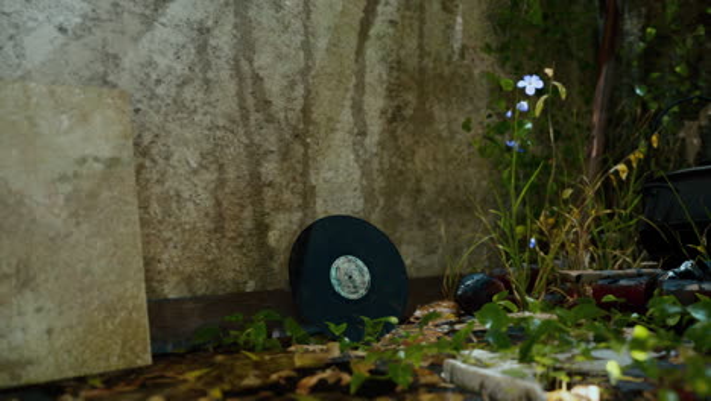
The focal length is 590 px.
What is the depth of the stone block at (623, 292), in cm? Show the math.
Edges: (591, 292), (658, 286)
Physical span ≈ 25.0 cm
Apparent span = √((658 − 591)² + (292 − 286)²) = 67 px
Depth = focal length × physical span ÷ apparent span = 590 × 25.0 ÷ 67 = 220.1 cm
